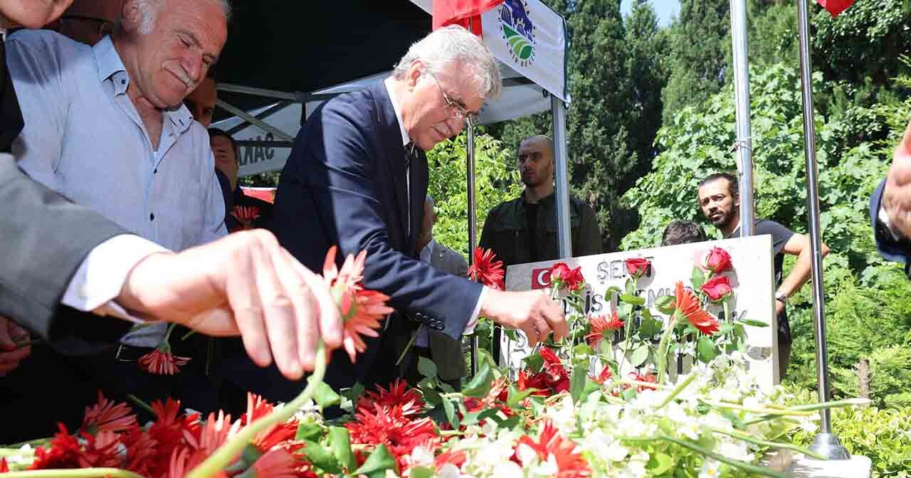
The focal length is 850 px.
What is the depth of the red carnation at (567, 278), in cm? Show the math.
Edge pixels: (550, 277), (583, 277)
Physical size ≈ 9.0 cm
Size in pixels = 583 - 550 = 33 px
Depth = focal length * physical size / size in pixels = 850 * 9.0 / 33 = 231.8 cm
